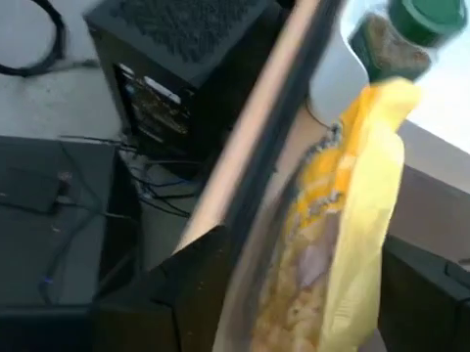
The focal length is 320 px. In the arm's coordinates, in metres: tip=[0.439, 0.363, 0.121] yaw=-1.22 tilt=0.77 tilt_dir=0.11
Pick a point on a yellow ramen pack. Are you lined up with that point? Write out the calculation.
Yellow ramen pack: pixel (320, 287)
Where the gripper would land, going straight down: (288, 234)
Offset right in the image ≈ 0.003 m
Offset up in the image ≈ -0.019 m
Image right, in the arm's axes = (cos(yaw), sin(yaw)) = (cos(-1.22), sin(-1.22)) = (0.344, -0.939)
Image up, in the arm's axes = (-sin(yaw), cos(yaw)) = (0.939, 0.344)
Move = offset right × image right + offset up × image up = 0.003 × (0.344, -0.939) + (-0.019) × (0.939, 0.344) = (-0.017, -0.009) m
Target = tip + move = (0.439, 0.363) + (-0.017, -0.009) = (0.422, 0.354) m
Length of the move = √((-0.017)² + (-0.009)²) = 0.019 m
Lined up (within 0.02 m)? 0.019 < 0.02, so yes
